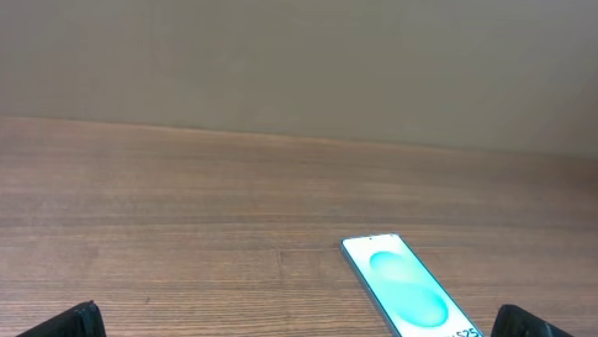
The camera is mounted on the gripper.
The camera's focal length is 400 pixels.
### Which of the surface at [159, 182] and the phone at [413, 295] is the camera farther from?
the surface at [159, 182]

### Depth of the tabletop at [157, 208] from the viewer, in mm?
417 millimeters

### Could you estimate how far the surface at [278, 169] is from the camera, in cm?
52.9 centimeters

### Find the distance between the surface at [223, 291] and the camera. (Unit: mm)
328 millimeters

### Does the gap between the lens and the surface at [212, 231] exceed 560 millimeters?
no

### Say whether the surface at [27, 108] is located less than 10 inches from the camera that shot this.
no

